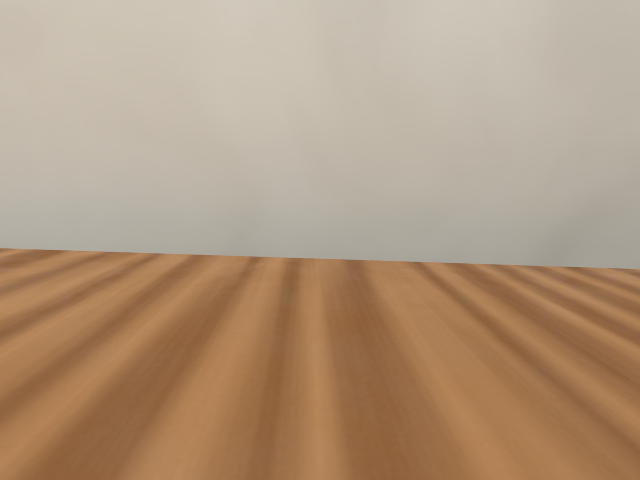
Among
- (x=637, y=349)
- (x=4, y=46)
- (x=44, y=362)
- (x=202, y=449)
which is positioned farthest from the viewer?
(x=4, y=46)

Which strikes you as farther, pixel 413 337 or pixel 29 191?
pixel 29 191

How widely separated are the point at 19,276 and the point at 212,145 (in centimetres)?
24.5

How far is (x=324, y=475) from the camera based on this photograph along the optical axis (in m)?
0.081

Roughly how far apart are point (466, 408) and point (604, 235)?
0.523 meters

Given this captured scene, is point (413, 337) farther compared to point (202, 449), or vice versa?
point (413, 337)

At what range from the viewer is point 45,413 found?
9.6 cm

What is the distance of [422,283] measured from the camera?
238 mm

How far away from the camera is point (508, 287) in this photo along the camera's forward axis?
23.9 cm

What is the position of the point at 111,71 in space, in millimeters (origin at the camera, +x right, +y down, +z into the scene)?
(-263, -213, 356)

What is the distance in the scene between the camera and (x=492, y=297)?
0.708 ft

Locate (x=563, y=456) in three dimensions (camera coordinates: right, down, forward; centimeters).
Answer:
(7.8, 7.0, 9.1)

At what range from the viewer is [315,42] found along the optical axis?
36.2 cm

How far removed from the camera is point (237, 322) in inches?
6.34

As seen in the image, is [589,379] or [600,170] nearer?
[589,379]

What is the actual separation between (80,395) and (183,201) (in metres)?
0.329

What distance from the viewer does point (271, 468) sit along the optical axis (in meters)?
0.082

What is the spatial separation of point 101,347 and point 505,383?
18.4cm

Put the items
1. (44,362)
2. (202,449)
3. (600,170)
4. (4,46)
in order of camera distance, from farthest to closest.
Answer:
1. (600,170)
2. (4,46)
3. (44,362)
4. (202,449)

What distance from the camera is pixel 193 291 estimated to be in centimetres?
19.9

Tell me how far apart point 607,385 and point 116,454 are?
19.2 cm

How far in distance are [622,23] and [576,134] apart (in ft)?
0.475

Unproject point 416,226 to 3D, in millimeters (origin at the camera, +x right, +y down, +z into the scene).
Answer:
(145, -20, 424)
